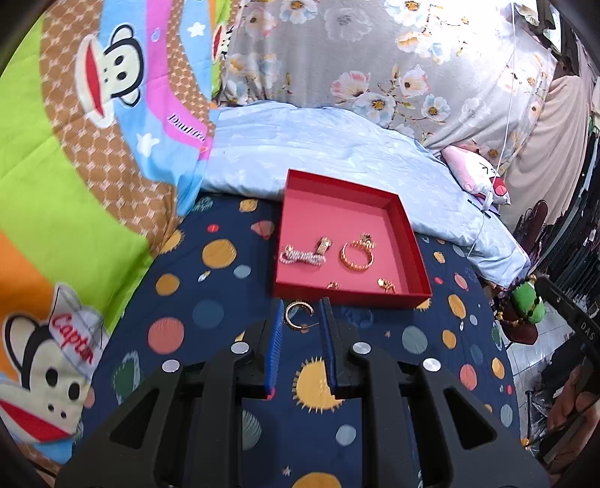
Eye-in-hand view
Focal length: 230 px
[request] Please identify which of the blue pillow @ (318, 150) and the red tray @ (408, 229) is nearest the camera.
[reply] the red tray
[request] Tell me the distance from the viewpoint to the navy planet-print bedsheet @ (210, 300). (in mm) Roughly is fine.
[reply] approximately 279 mm
[request] How far from the camera would you say point (288, 225) is, in mm? Roughly is fine.
[reply] approximately 394 mm
[request] Now determine: point (164, 109) or point (406, 147), which is farther from the camera?
[reply] point (406, 147)
